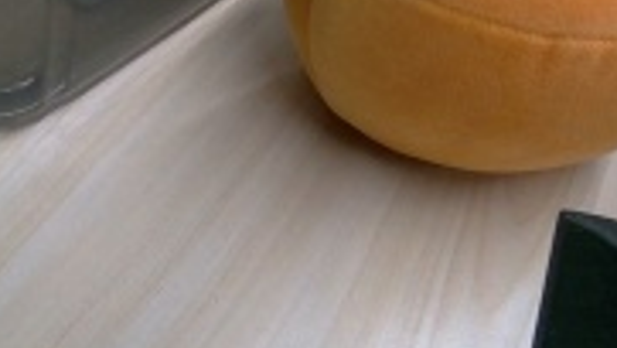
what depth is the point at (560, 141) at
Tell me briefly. Roughly 21.7 cm from the viewpoint.
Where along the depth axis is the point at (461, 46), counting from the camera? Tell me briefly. Looks like 19.4 cm.
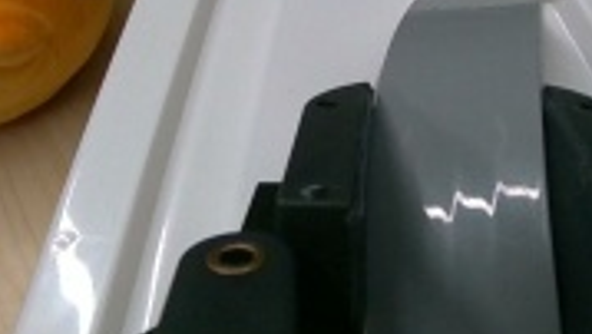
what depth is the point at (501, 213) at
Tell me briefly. Roughly 8.5 cm from the viewpoint.
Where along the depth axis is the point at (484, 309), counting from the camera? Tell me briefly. Looks like 8.2 cm.
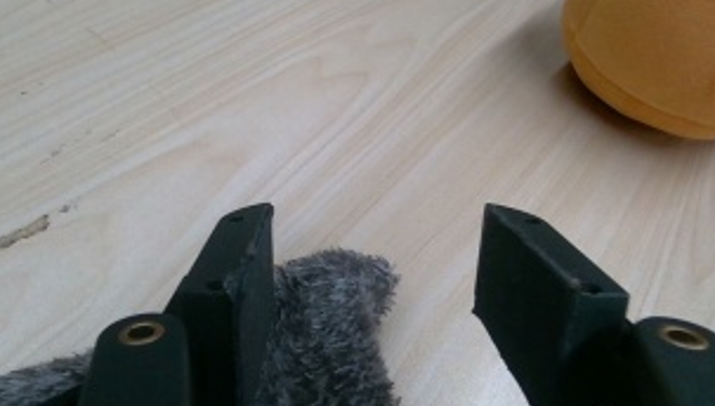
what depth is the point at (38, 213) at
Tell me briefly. Roughly 16.6 cm from the viewpoint.
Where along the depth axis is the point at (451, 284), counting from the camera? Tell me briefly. Looks like 18.8 cm.
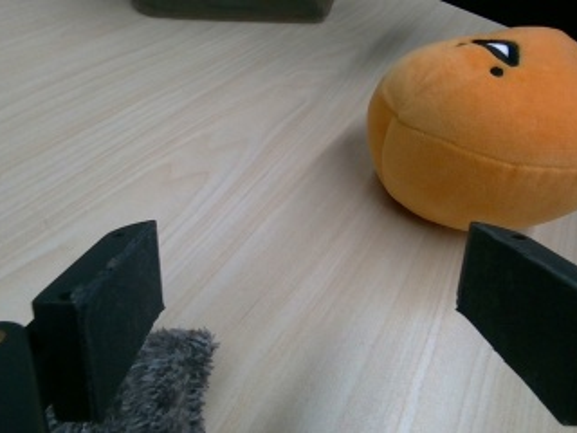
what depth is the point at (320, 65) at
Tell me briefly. Roughly 34.7 cm from the viewpoint.
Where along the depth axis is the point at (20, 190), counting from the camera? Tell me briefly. Looks like 20.4 cm.
